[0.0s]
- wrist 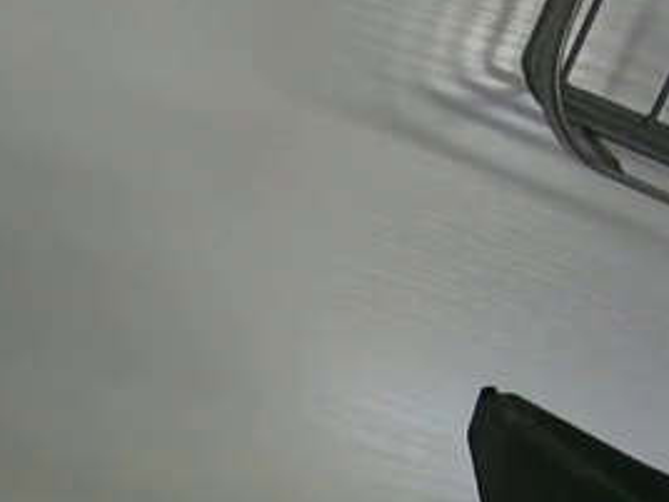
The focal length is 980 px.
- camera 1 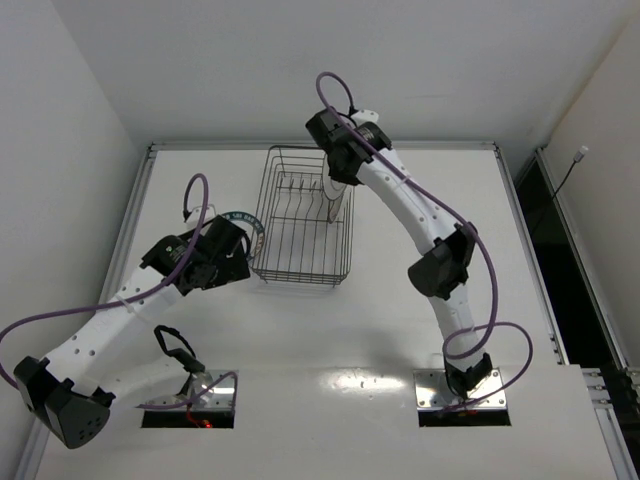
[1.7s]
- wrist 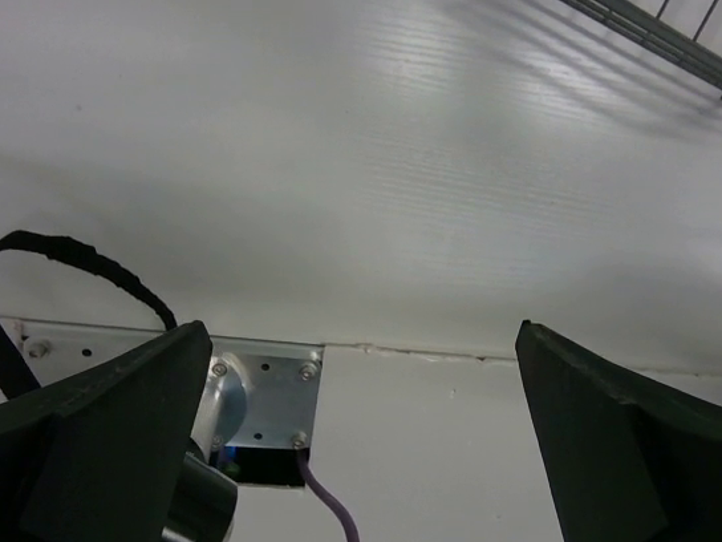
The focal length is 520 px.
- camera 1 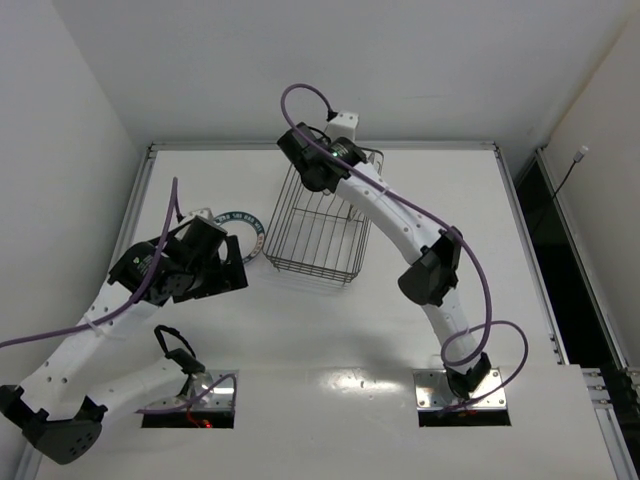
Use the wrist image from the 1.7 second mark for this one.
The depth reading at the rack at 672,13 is 32.3 cm.
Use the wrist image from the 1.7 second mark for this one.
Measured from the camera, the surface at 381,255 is 36.6 cm away.
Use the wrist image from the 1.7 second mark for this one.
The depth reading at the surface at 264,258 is 35.9 cm.
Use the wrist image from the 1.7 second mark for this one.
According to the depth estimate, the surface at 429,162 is 34.5 cm from the camera.
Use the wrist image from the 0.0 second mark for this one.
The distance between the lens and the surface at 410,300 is 32.8 cm.
